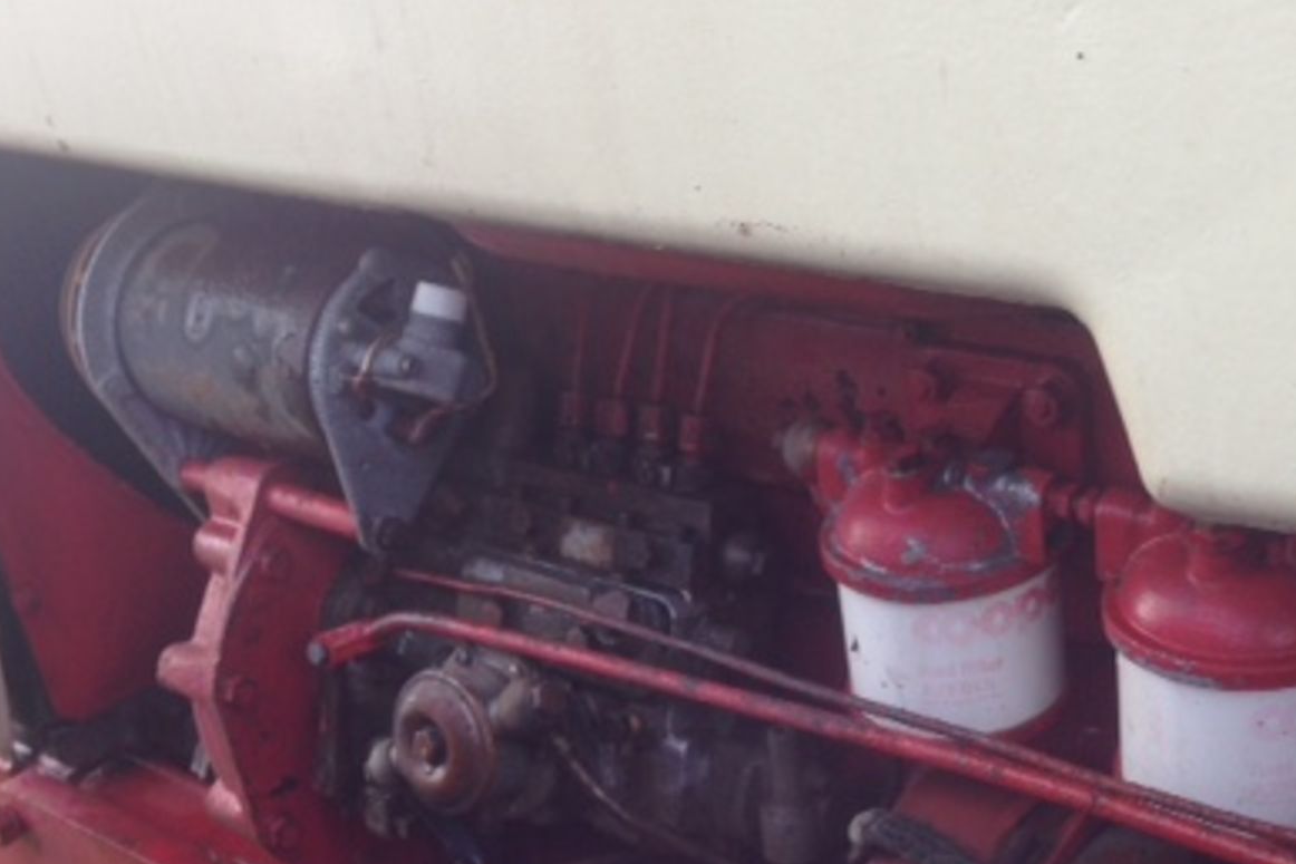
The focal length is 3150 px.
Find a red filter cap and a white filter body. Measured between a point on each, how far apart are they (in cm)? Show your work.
Red filter cap: pixel (929, 528), depth ~ 120.0 cm
White filter body: pixel (1253, 743), depth ~ 112.5 cm
Difference across the image ~ 13.4 cm
Depth difference = 120.0 - 112.5 = 7.5 cm
Distance = sqrt(difference across the image**2 + depth difference**2) = sqrt(13.4**2 + 7.5**2) = 15.4 cm
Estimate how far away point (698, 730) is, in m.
1.359
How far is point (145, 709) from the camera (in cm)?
167.5
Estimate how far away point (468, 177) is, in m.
1.125
